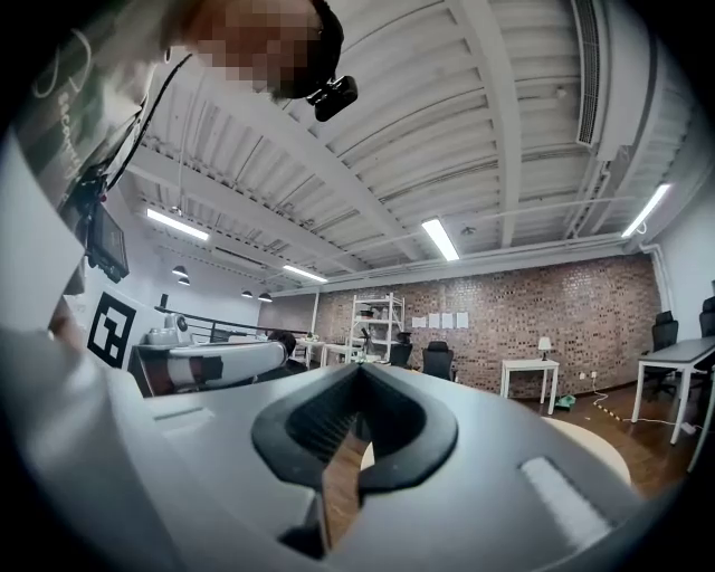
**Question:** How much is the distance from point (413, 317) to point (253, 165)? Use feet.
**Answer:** It comes to 12.6 feet.

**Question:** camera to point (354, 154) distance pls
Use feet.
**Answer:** Looks like 5.2 feet.

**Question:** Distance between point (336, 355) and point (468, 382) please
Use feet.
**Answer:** The distance is about 10.9 feet.

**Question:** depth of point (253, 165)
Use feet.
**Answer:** Around 5.5 feet.

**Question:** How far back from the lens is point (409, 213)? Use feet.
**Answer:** I'd estimate 8.1 feet.

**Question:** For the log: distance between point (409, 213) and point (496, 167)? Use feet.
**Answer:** Around 4.5 feet.

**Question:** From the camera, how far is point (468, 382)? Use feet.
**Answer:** 8.2 feet or so.

